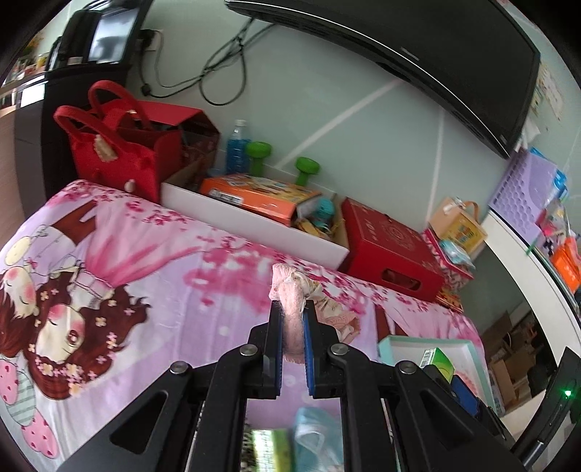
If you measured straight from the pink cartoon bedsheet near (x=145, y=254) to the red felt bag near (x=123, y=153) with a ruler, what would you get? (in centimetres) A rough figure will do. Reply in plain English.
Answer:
The segment joining the pink cartoon bedsheet near (x=145, y=254) and the red felt bag near (x=123, y=153) has a length of 23cm.
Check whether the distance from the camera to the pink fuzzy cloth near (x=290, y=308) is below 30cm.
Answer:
yes
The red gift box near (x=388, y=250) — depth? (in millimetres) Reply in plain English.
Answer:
The camera sees the red gift box near (x=388, y=250) at a depth of 516mm.
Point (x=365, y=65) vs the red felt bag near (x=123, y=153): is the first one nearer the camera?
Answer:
no
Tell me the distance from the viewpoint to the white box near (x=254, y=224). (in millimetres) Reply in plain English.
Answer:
The depth of the white box near (x=254, y=224) is 426mm.
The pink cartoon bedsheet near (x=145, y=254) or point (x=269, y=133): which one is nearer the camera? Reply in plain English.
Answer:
Between point (x=269, y=133) and the pink cartoon bedsheet near (x=145, y=254), the nearer to the camera turns out to be the pink cartoon bedsheet near (x=145, y=254).
